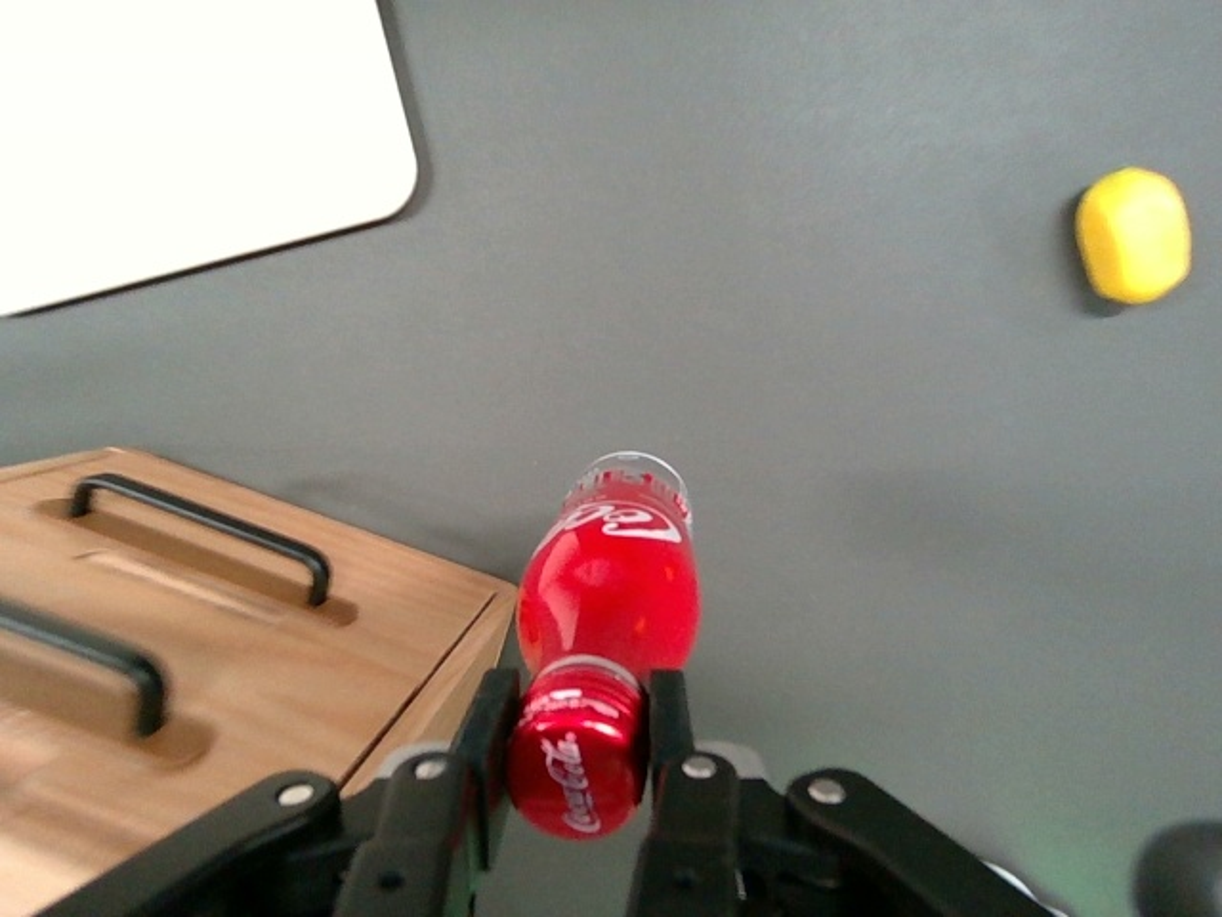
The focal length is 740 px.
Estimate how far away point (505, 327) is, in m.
0.53
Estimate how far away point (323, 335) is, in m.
0.54
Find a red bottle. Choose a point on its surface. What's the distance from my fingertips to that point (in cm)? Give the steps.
Where the fingertips would meet: at (573, 712), depth ≈ 15.5 cm
Red bottle: at (608, 600), depth ≈ 18.9 cm
Forward = object depth - fingertip depth = 18.9 - 15.5 = 3.4 cm
Right of the fingertips ≈ 0.7 cm
Down from the fingertips ≈ -1.7 cm
Total distance = √(forward² + right² + down²) = √(3.4² + 0.7² + (-1.7)²) = 3.9 cm
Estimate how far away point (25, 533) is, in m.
0.42
